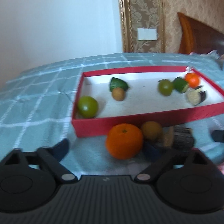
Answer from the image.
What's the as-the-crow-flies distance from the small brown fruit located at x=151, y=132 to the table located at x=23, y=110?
Close to 27.1 cm.

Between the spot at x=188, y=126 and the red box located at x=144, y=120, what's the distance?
Just about 8.2 cm.

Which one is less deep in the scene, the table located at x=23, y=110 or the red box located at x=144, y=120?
Looks like the red box.

